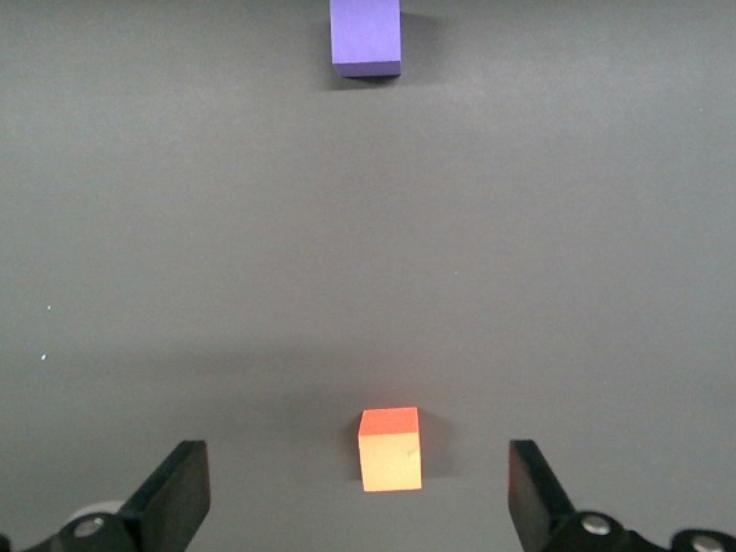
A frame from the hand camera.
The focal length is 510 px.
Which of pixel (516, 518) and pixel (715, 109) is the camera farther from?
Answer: Pixel (715, 109).
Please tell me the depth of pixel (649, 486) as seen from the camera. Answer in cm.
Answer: 55.5 centimetres.
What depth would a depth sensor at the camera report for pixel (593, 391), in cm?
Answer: 54.2 centimetres.
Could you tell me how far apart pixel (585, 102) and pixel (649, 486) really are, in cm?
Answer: 42.0 centimetres.
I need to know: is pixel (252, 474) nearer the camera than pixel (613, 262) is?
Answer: Nope.
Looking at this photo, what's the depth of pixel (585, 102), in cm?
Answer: 49.3 centimetres.
